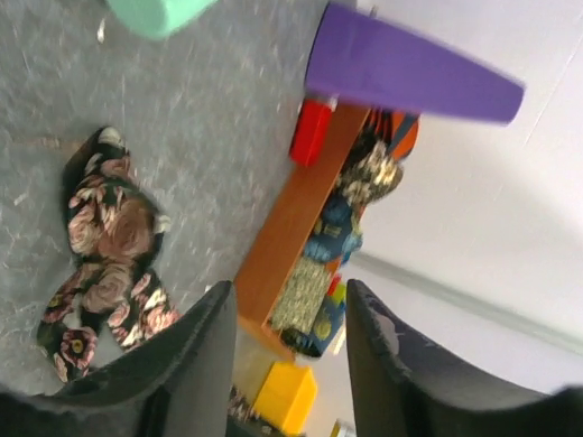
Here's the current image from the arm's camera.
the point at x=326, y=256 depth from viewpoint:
524 mm
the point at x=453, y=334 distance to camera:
1032 mm
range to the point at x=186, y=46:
290 mm
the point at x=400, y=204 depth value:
876 mm
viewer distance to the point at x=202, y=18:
294 mm
